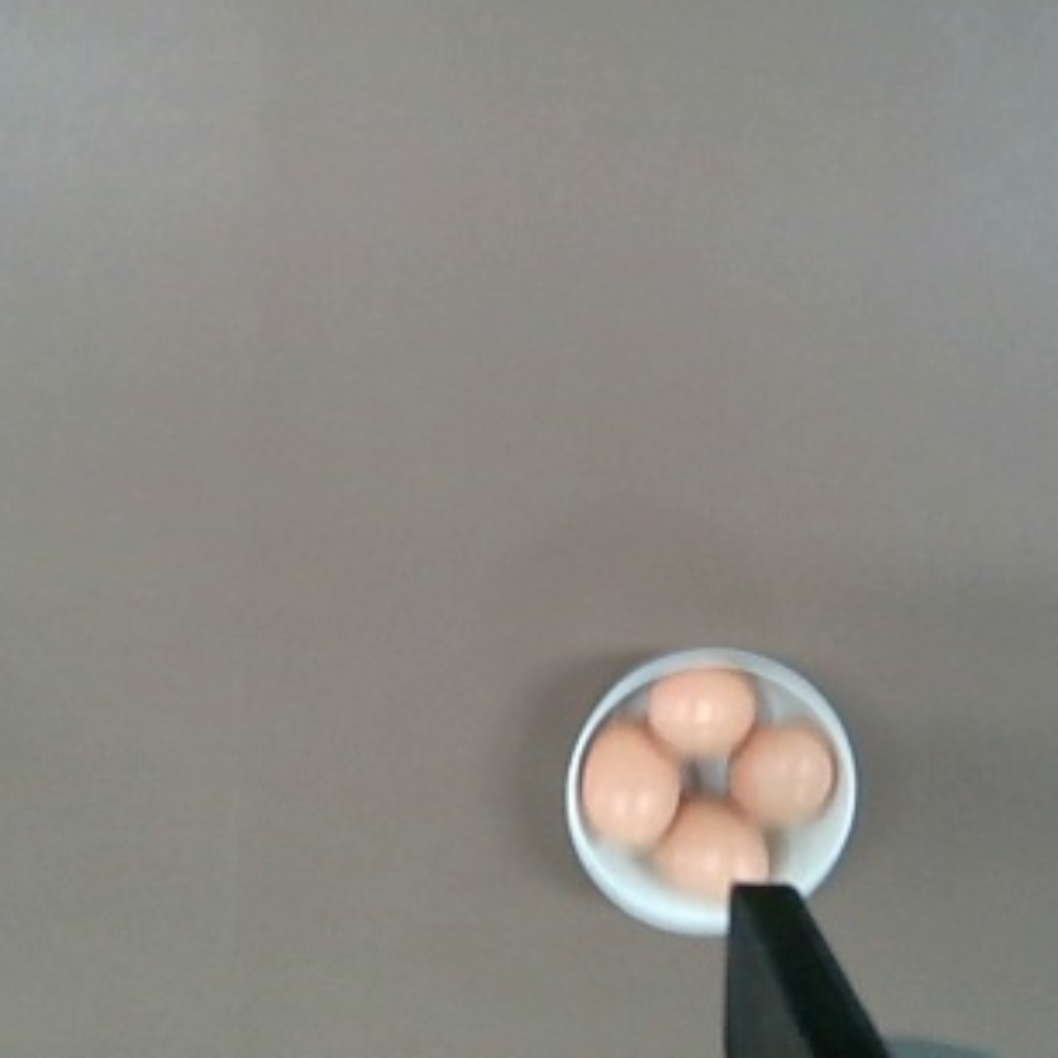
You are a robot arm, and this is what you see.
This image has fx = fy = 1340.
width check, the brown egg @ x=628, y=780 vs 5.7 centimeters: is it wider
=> No
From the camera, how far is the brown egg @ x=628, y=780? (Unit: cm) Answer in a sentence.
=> The brown egg @ x=628, y=780 sits about 54.8 centimeters away.
